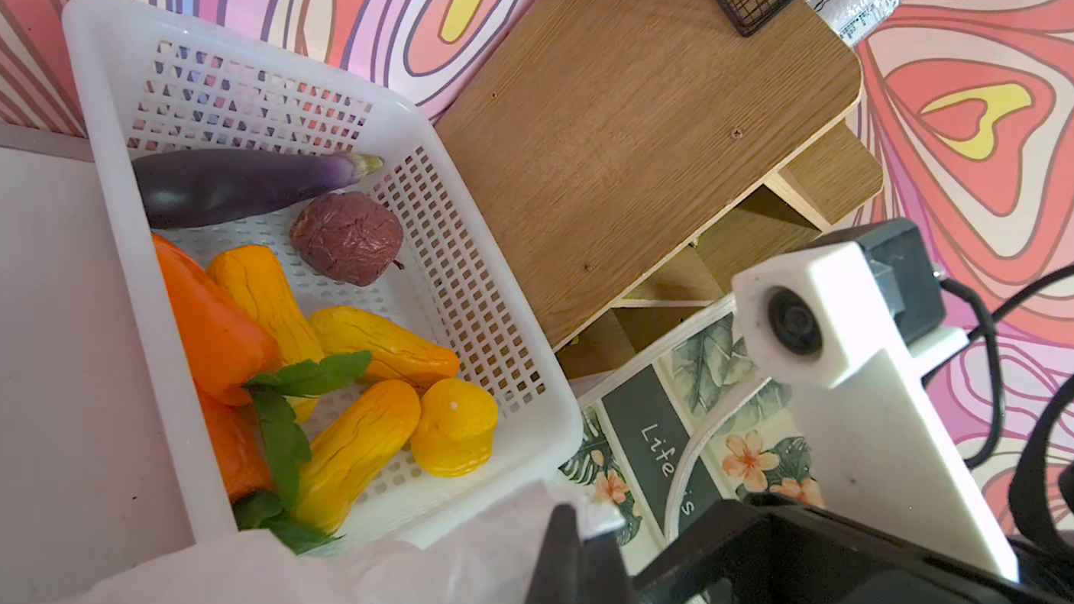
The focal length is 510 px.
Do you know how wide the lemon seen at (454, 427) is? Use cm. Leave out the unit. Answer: 5.6
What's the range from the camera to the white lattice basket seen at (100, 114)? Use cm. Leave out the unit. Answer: 26.0
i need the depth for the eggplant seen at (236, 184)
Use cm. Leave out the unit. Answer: 36.9
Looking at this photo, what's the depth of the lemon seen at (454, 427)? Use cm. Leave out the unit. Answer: 36.8
